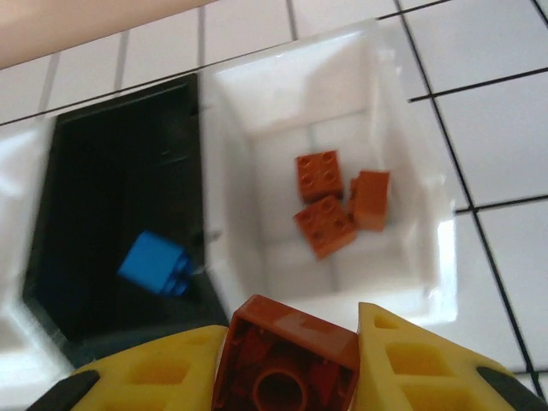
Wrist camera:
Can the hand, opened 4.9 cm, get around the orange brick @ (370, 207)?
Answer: Yes
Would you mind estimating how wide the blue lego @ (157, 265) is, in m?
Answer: 0.047 m
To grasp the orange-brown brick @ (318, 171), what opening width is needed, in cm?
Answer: 3.0 cm
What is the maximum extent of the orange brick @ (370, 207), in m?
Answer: 0.039 m
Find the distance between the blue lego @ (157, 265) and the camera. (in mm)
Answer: 233 mm
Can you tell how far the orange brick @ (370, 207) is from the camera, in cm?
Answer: 21.2 cm
